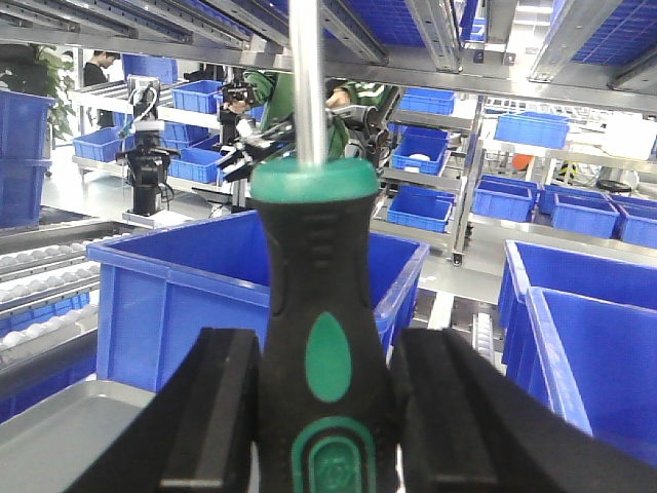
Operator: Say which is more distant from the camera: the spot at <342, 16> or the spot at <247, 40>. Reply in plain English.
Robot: The spot at <247, 40>, I'd say.
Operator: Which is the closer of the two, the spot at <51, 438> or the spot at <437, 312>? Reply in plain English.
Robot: Looks like the spot at <51, 438>.
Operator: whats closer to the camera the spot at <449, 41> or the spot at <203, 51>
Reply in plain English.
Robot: It looks like the spot at <449, 41> is nearer.
